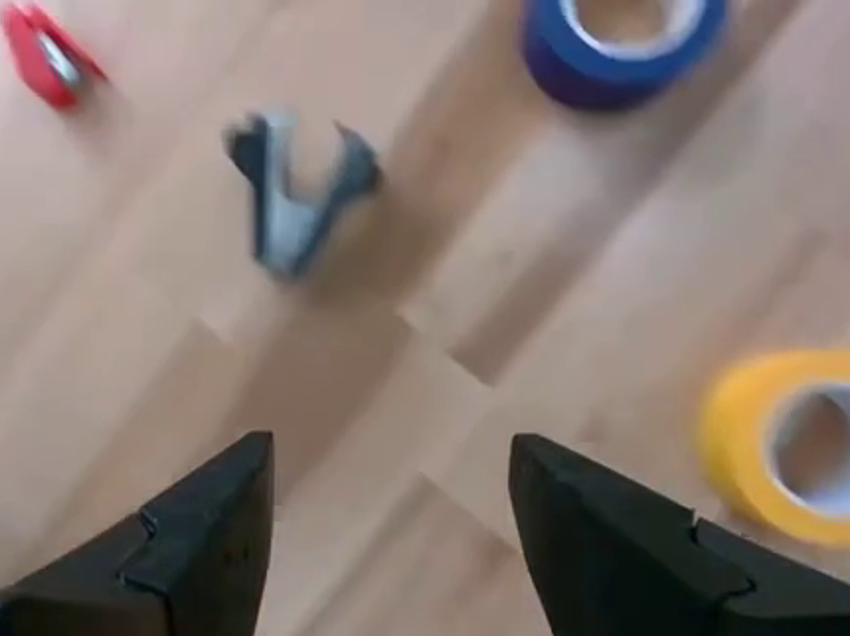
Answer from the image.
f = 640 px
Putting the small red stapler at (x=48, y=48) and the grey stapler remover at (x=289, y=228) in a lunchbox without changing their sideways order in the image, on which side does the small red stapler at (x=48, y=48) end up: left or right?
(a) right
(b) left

b

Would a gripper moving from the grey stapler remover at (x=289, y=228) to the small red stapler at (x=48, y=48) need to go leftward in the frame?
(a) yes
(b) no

a

